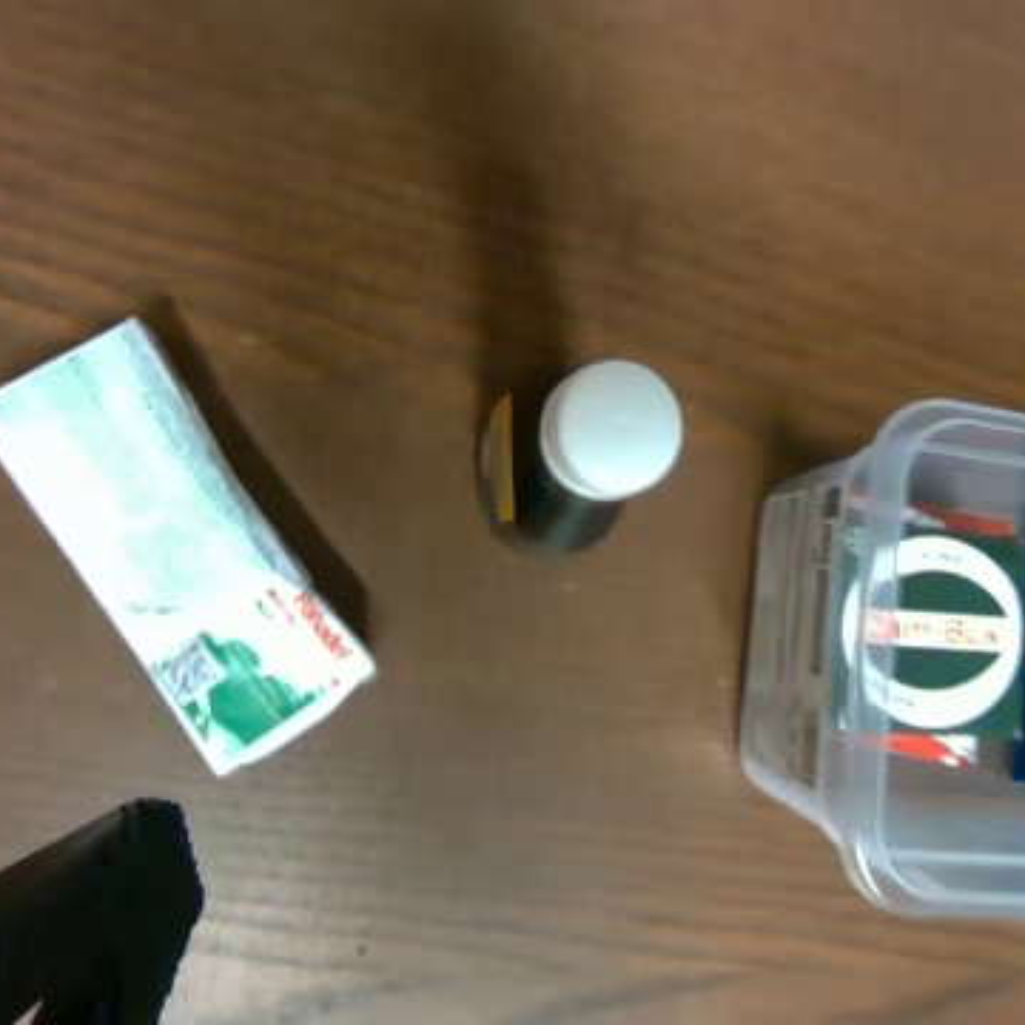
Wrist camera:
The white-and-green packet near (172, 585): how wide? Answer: 1.9 in
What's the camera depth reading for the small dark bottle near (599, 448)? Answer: 7.9 in
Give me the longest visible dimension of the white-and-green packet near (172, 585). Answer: 4.7 in
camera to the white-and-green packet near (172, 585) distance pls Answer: 9.7 in
